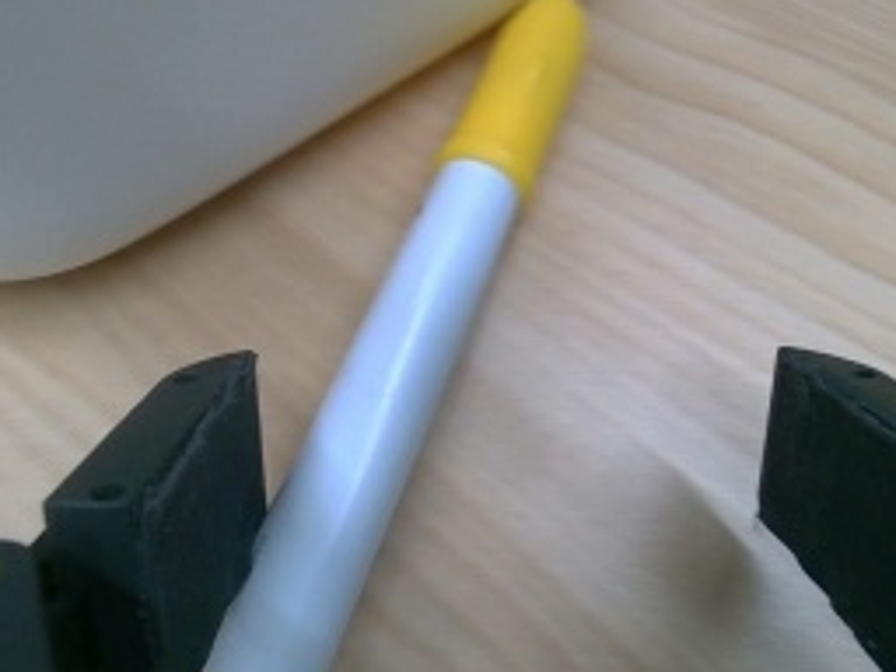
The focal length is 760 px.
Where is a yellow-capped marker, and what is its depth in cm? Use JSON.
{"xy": [327, 523], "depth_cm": 8.3}
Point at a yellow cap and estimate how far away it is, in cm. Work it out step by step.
Position in the image: (505, 124)
Edge pixels: (487, 70), (560, 104)
Size in the image = sqrt((560 - 487)**2 + (104 - 70)**2) = 81 px
Actual size ~ 1.4 cm
Depth = focal length * actual size / size in the image = 760 * 1.4 / 81 = 13.1 cm
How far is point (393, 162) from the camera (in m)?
0.139
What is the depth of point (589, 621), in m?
0.103
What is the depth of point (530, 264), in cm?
13.0
